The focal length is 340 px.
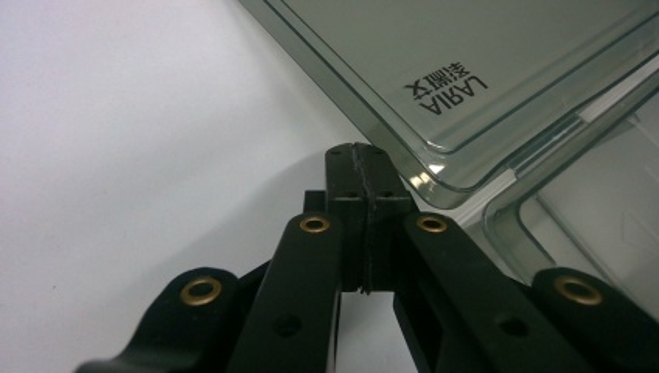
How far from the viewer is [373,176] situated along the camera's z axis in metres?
0.094

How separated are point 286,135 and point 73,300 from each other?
0.250 feet

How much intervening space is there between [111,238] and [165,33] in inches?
3.00

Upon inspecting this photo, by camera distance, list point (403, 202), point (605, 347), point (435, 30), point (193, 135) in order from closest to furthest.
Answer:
point (605, 347)
point (403, 202)
point (193, 135)
point (435, 30)

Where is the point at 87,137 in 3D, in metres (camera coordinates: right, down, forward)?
(-0.075, -0.015, 0.104)

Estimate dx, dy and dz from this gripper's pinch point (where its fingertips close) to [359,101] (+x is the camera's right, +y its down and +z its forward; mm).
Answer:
(1, -31, 6)

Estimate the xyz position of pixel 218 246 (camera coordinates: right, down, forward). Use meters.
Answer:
(-0.033, 0.018, 0.099)

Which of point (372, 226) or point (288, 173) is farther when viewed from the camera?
point (288, 173)

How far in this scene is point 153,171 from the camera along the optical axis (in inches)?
4.08

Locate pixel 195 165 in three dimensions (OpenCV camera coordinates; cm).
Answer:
(-4.3, -0.7, 10.7)

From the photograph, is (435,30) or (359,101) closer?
(359,101)

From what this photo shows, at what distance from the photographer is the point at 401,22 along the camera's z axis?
14.2 centimetres

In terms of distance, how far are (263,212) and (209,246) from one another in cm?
1.9

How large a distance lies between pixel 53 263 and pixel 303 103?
8.9 centimetres

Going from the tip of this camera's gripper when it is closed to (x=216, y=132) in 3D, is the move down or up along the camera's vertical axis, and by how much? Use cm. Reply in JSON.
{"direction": "up", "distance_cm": 2.0}

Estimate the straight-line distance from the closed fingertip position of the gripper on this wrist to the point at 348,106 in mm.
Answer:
31

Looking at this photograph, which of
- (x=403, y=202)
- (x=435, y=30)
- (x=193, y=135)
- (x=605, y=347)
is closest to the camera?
(x=605, y=347)

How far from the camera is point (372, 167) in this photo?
0.325ft

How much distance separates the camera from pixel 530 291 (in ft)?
0.202

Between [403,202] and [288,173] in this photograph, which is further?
[288,173]

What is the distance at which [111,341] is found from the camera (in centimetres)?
8.6

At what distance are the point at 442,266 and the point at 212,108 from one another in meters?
0.090

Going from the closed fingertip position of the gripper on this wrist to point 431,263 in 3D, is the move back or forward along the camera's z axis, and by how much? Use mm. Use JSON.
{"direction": "back", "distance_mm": 46}

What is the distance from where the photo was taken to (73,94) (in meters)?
0.108

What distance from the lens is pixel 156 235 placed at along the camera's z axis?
0.319 ft

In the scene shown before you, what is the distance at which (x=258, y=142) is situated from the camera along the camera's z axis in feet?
0.372
